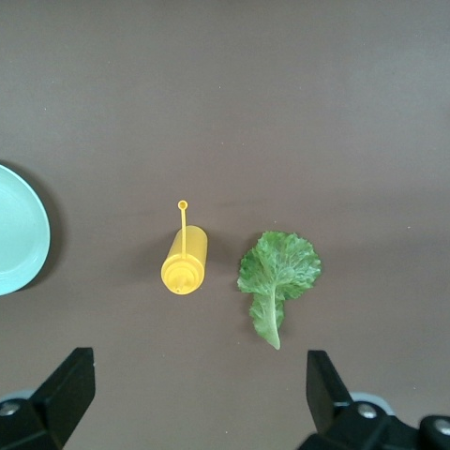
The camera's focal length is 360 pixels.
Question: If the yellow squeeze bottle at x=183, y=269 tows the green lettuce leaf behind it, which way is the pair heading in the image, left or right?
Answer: left

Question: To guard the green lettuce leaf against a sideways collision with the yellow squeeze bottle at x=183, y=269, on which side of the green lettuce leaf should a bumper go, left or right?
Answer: left

